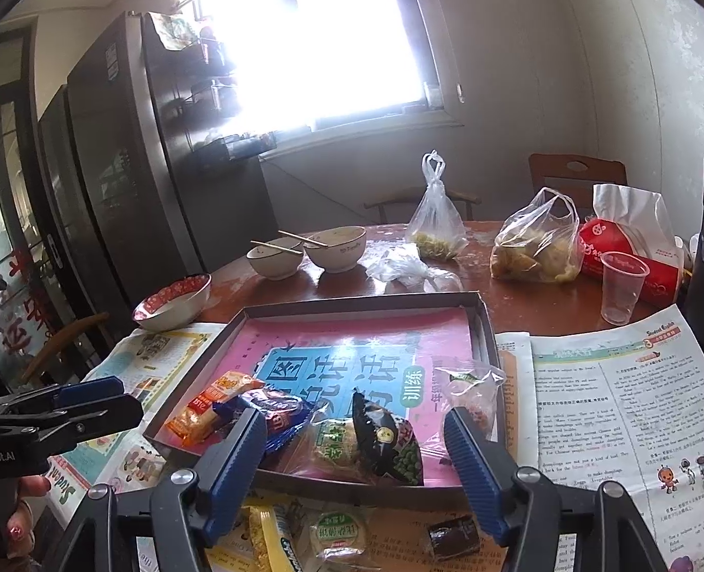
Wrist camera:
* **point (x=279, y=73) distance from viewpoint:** 123 centimeters
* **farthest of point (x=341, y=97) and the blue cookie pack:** point (x=341, y=97)
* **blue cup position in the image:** blue cup not visible
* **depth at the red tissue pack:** 34 centimeters
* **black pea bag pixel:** (x=387, y=446)
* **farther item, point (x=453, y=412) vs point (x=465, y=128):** point (x=465, y=128)
